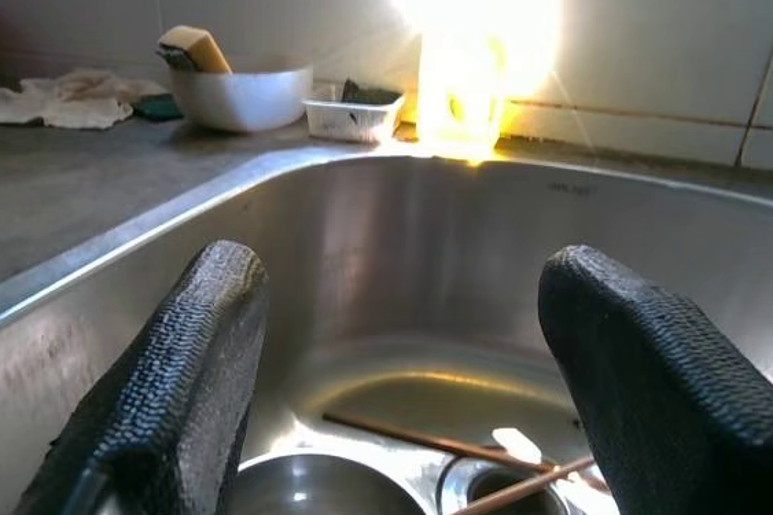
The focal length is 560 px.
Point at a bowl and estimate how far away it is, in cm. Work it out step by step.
Location: (257, 98)
Edges: (173, 94), (309, 94)
Size in pixels = 309 - 173 = 136 px
True size ≈ 12.1 cm
Depth = focal length * true size / size in pixels = 560 * 12.1 / 136 = 49.8 cm
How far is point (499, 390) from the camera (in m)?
0.49
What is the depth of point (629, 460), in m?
0.07
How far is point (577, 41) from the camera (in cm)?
45.7
